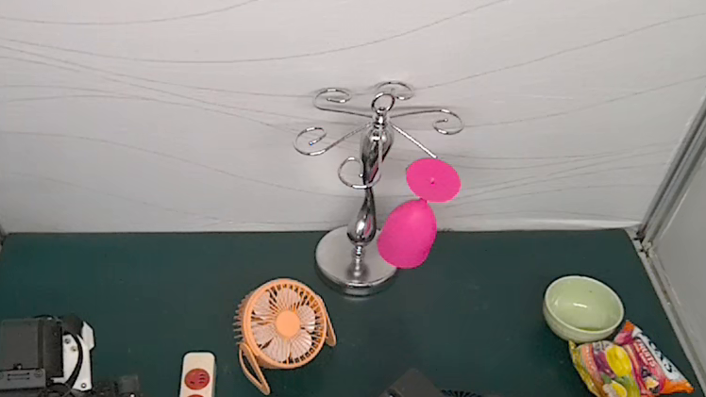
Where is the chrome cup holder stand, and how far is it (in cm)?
(352, 260), 118.9 cm
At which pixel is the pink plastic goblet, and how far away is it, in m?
(407, 239), 1.017 m
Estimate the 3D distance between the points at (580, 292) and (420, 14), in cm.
49.5
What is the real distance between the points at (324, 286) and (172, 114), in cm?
37.3
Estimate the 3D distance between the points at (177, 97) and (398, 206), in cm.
37.9
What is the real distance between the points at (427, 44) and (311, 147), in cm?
22.9
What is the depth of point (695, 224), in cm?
119.8
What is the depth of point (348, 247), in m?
1.166
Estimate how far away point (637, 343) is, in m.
1.016
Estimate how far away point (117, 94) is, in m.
1.059
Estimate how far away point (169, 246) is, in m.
1.226
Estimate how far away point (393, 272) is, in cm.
117.1
